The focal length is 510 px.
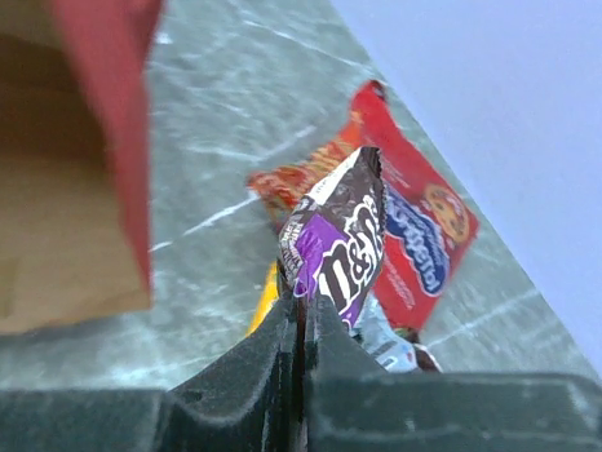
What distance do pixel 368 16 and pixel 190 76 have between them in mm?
276

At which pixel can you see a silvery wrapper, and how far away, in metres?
[389, 349], 0.406 metres

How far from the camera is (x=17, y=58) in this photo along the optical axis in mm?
403

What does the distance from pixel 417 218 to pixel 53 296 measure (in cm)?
30.4

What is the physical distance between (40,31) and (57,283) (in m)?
0.205

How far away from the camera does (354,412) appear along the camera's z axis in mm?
32

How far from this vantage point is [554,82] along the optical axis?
53.2 cm

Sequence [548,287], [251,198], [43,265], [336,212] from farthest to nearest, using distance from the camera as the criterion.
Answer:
[548,287]
[251,198]
[43,265]
[336,212]

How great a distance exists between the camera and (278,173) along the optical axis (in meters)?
0.414

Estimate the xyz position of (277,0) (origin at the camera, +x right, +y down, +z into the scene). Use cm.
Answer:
(-2.8, -27.0, 61.7)

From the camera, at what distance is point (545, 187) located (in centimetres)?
58.3

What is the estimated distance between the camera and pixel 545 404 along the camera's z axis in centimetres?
3.2

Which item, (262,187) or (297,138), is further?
(297,138)

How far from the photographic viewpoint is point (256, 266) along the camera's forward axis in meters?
0.440

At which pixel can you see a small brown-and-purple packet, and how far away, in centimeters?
[345,246], 17.4 centimeters

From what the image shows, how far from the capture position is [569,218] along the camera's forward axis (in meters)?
0.579

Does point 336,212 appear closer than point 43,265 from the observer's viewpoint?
Yes

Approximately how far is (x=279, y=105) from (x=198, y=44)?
3.93 inches

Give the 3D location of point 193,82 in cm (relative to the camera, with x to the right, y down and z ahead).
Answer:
(-10.3, -13.7, 49.5)
